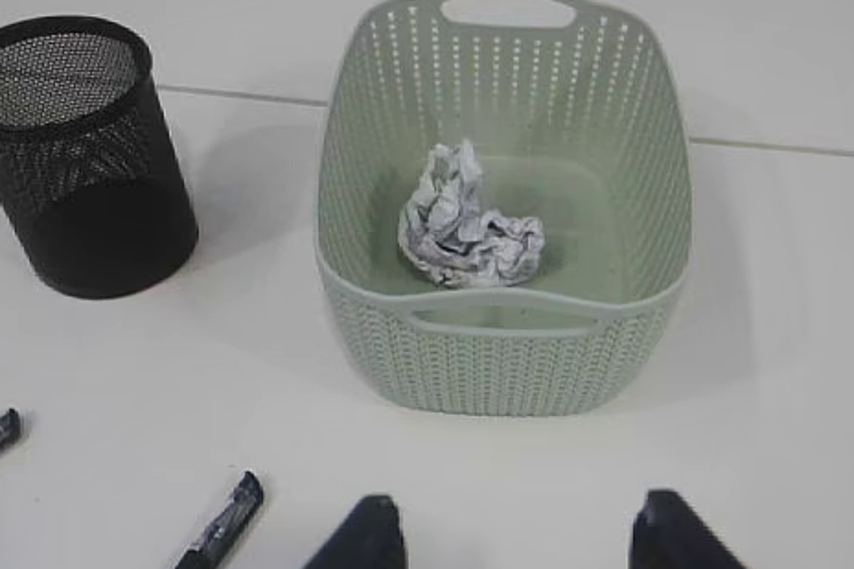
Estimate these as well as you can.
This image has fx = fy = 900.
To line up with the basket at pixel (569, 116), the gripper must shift right.
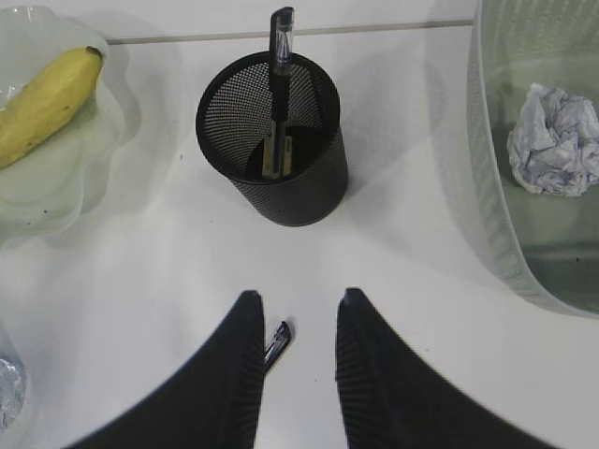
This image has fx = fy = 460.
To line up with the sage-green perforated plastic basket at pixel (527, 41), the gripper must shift right.
